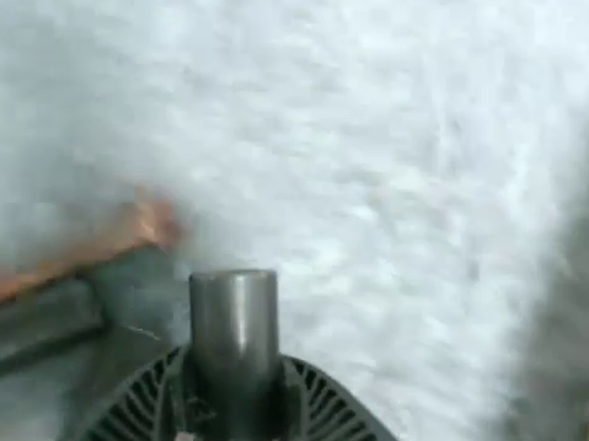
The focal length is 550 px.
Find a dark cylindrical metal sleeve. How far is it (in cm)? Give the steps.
Pixel: (234, 354)
Opposite edges: (191, 358), (279, 357)
Apparent size = √((279 - 191)² + (358 - 357)²) = 88 px
Actual size ≈ 1.9 cm
Depth = focal length × actual size / apparent size = 550 × 1.9 / 88 = 11.9 cm
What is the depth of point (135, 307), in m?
0.16
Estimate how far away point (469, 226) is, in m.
0.17
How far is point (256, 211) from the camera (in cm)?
16.9
